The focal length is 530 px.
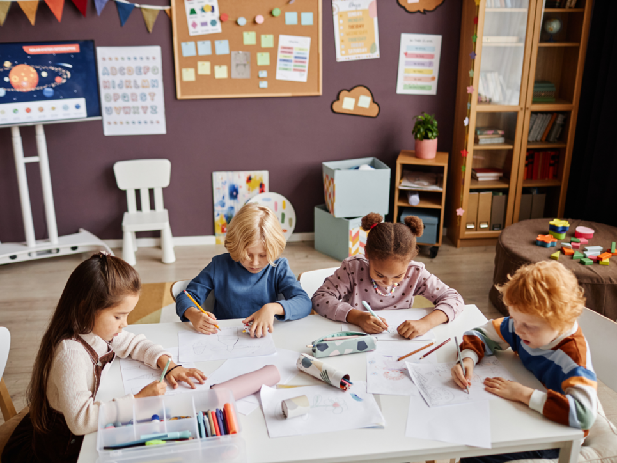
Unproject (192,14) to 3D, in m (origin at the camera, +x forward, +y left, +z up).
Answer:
(3.49, 0.77, 1.44)

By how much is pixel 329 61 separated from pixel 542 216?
6.49ft

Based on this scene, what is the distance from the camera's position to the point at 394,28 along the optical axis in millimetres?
3693

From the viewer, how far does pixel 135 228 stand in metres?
3.54

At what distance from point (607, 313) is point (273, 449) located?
6.90 feet

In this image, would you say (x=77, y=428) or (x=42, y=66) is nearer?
(x=77, y=428)

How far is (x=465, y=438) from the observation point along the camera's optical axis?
1.13 meters

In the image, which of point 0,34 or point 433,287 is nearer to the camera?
point 433,287

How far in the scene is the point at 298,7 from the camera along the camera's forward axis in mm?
3558

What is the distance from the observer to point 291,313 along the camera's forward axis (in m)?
1.62

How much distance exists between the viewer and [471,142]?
3.69 m

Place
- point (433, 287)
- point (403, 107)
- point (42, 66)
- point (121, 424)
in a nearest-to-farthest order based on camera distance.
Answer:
point (121, 424) → point (433, 287) → point (42, 66) → point (403, 107)

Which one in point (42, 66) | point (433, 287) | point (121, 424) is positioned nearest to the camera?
point (121, 424)

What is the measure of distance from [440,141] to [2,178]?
3150 millimetres

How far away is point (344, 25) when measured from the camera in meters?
3.63

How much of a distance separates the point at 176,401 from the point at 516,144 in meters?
3.24

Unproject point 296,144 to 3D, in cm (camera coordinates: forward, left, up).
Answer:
(387, 9, 64)

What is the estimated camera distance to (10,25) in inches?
132

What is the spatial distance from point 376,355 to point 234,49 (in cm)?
275

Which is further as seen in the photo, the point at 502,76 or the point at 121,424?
the point at 502,76

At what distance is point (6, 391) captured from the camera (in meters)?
1.53

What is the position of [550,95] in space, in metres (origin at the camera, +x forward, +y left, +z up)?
(3.73, -1.70, 0.96)

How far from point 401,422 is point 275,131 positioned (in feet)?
9.56
